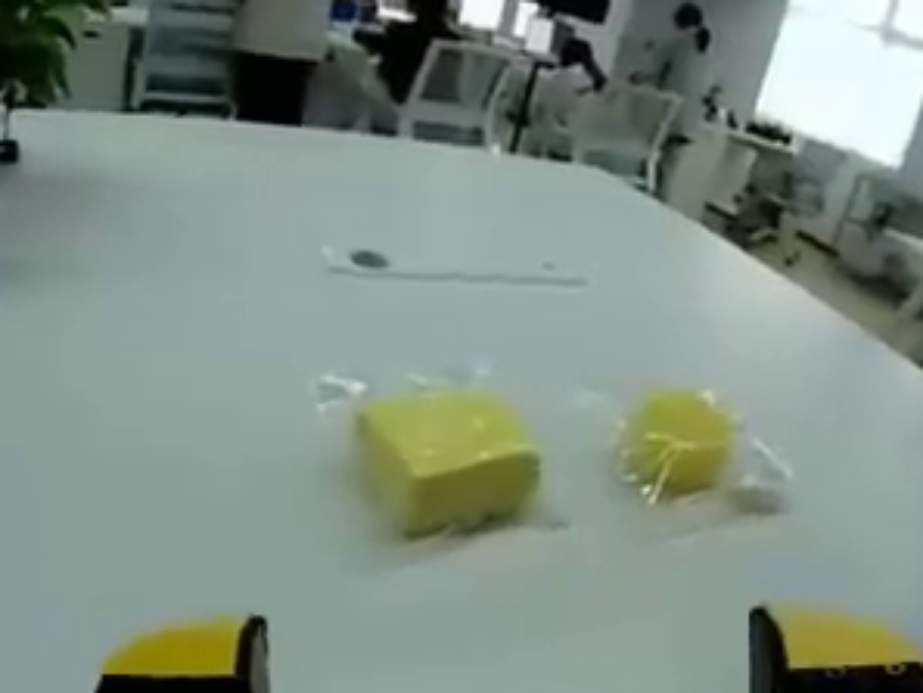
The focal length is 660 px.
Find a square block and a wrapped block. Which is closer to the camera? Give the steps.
Square block: at (449, 455), depth ~ 34.2 cm
Wrapped block: at (679, 439), depth ~ 42.4 cm
Compare the depths: 34.2 < 42.4
Closer: square block
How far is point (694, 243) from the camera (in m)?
1.061
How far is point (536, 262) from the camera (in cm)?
77.5
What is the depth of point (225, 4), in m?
2.724
